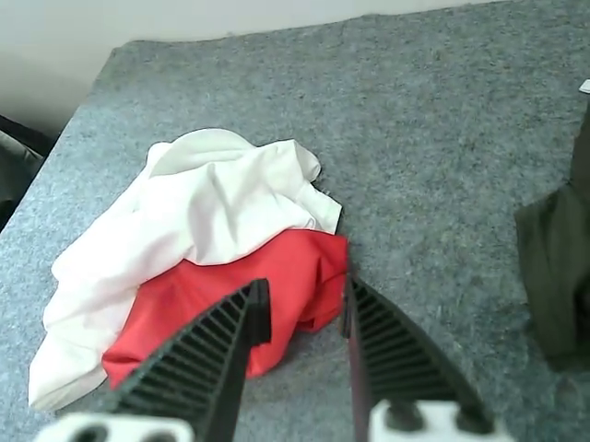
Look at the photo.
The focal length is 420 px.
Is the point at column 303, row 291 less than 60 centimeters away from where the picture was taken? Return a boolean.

True

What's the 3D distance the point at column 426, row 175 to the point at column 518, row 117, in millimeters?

96 millimeters

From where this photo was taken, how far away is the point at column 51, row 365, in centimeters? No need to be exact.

31 centimeters

